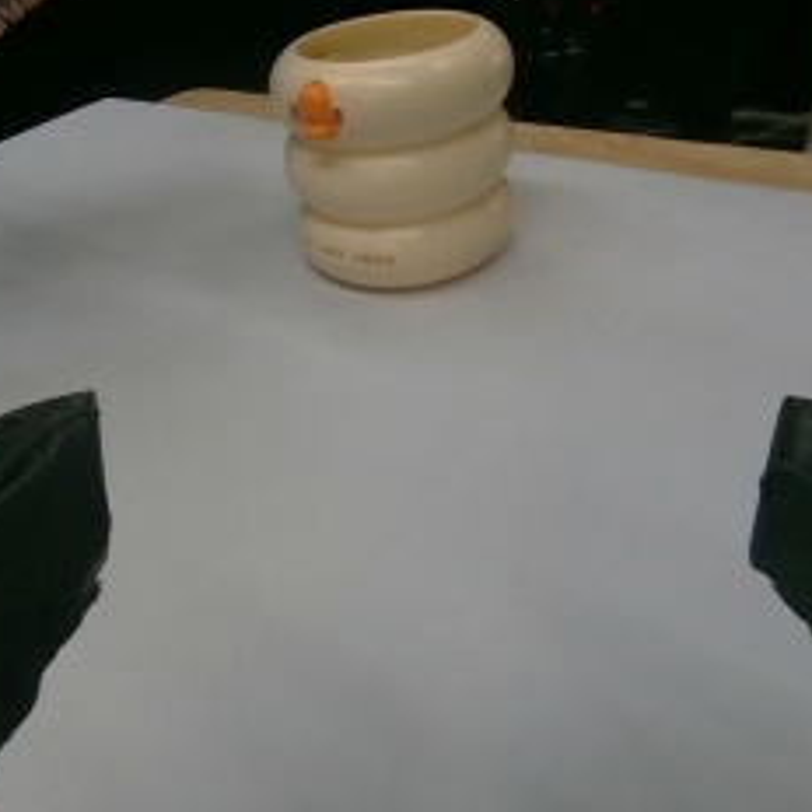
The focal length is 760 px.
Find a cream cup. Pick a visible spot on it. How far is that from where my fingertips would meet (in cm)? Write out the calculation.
Where the fingertips would meet: at (412, 435), depth ≈ 11.2 cm
Cream cup: at (393, 78), depth ≈ 28.3 cm
Ahead = object depth - fingertip depth = 28.3 - 11.2 = 17.1 cm
Right of the fingertips ≈ 0.7 cm
Down from the fingertips ≈ -12.3 cm
Straight-line distance = √(ahead² + right² + down²) = √(17.1² + 0.7² + (-12.3)²) = 21.1 cm
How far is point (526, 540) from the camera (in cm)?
22.0
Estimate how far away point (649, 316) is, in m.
0.30
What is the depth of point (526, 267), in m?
0.34
